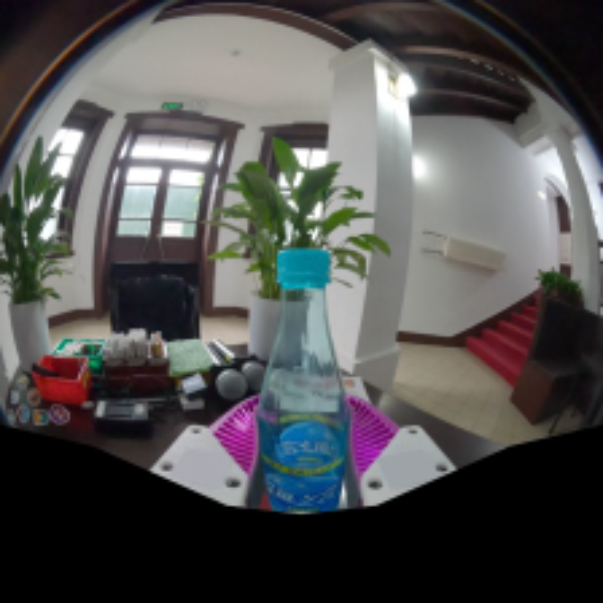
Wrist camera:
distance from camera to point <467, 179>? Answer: Approx. 269.1 centimetres
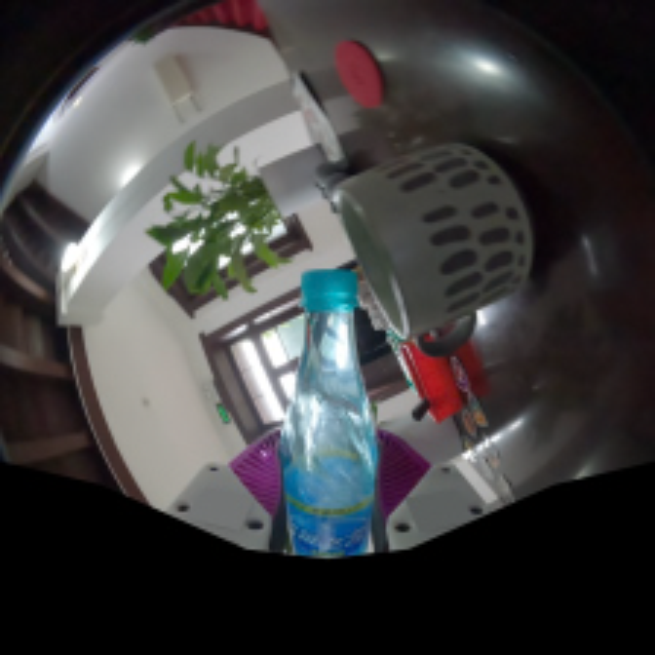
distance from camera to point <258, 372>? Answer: Approx. 421.4 centimetres
